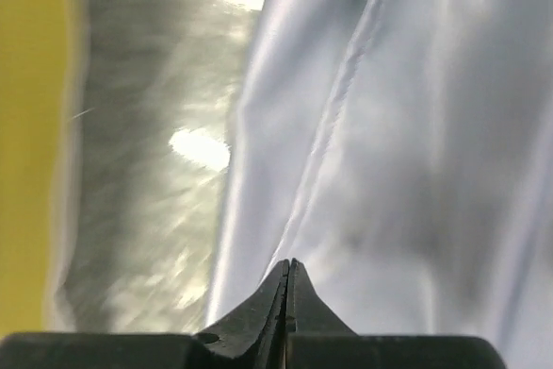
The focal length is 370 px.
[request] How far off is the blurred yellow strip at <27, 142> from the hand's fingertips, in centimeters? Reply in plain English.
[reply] From the fingertips, the distance to the blurred yellow strip at <27, 142> comes to 12.7 cm.
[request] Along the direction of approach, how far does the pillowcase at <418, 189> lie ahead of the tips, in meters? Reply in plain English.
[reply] The remaining forward travel before the fingers are even with the pillowcase at <418, 189> is 0.037 m.
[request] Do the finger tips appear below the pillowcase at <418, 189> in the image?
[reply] Yes.
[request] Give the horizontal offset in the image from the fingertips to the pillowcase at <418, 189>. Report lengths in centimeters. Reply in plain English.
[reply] The lateral move that lines the hand up with the pillowcase at <418, 189> is 5.7 cm right.
